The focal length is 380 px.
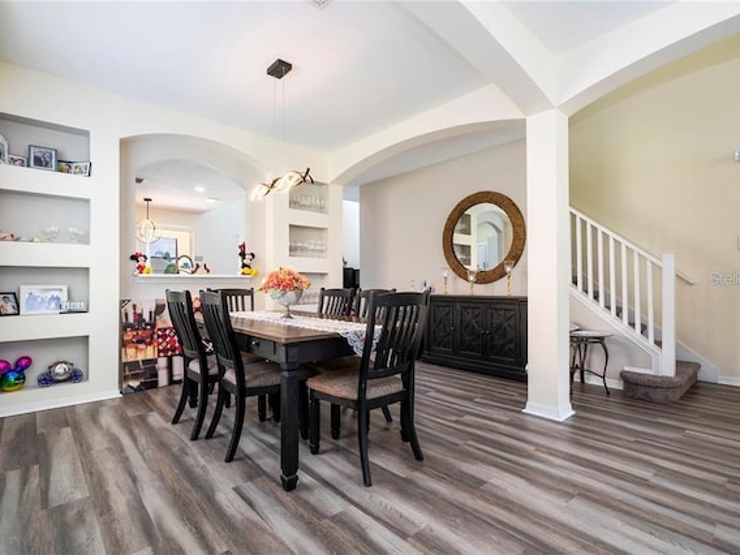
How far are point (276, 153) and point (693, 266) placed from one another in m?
4.82

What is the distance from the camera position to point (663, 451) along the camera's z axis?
2.31 m

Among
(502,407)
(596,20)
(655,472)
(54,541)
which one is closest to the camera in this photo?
(54,541)

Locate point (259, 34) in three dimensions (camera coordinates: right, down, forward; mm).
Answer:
(-789, -1738, 2712)

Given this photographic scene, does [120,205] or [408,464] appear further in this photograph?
[120,205]

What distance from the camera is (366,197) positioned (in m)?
6.70

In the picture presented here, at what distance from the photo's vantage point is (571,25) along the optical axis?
2.58 m

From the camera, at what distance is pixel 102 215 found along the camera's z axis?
3465mm

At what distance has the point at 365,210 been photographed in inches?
265

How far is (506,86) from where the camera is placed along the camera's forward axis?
2.77 meters

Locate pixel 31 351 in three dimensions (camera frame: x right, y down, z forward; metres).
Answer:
(-3.02, 0.66, 3.39)

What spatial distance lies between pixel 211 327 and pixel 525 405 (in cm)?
252

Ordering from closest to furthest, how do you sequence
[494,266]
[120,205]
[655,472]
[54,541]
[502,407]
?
1. [54,541]
2. [655,472]
3. [502,407]
4. [120,205]
5. [494,266]

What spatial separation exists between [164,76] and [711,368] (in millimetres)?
5907

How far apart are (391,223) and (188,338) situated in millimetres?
4128

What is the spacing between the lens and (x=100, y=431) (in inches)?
105

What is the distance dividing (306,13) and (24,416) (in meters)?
3.71

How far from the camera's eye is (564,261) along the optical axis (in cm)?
304

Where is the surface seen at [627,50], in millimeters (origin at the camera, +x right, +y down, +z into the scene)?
(1727, -1528, 2549)

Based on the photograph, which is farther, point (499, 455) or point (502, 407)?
point (502, 407)

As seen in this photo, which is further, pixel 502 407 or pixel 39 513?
pixel 502 407

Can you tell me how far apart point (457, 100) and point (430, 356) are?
2980 mm

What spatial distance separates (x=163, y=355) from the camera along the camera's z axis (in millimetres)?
3845
